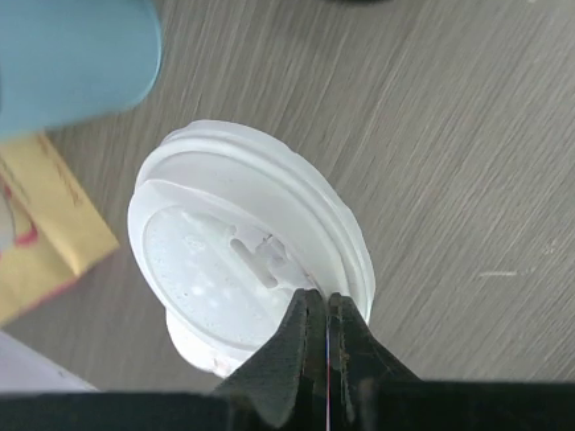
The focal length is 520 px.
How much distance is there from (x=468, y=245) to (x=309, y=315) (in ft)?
0.817

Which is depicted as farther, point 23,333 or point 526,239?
point 23,333

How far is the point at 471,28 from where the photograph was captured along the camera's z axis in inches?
11.44

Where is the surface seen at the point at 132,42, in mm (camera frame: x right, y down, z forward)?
(-96, -108, 338)

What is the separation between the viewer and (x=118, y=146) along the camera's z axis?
0.406 metres

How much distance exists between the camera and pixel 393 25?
306 mm

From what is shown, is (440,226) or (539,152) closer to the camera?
(539,152)

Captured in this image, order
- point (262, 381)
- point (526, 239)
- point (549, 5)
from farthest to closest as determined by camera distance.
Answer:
point (526, 239), point (549, 5), point (262, 381)

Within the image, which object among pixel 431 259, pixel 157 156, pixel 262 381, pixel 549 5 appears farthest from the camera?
pixel 431 259

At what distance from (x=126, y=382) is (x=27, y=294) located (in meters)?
0.185

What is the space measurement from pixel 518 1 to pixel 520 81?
4.3 centimetres

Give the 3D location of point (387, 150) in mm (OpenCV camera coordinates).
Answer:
(65, -42, 334)

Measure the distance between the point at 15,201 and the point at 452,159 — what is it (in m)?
0.300

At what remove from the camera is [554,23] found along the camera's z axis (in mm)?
275

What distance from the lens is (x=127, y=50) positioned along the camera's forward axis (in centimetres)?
33.6

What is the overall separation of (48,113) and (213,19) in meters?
0.119

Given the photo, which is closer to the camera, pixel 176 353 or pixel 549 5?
pixel 549 5

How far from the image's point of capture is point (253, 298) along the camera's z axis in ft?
0.548

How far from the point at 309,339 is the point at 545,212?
0.866ft

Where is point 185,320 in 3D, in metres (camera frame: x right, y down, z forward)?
(-0.036, 0.037, 0.186)

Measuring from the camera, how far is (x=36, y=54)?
0.887ft

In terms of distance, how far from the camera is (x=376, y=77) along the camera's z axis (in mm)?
320

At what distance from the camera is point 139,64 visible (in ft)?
1.154
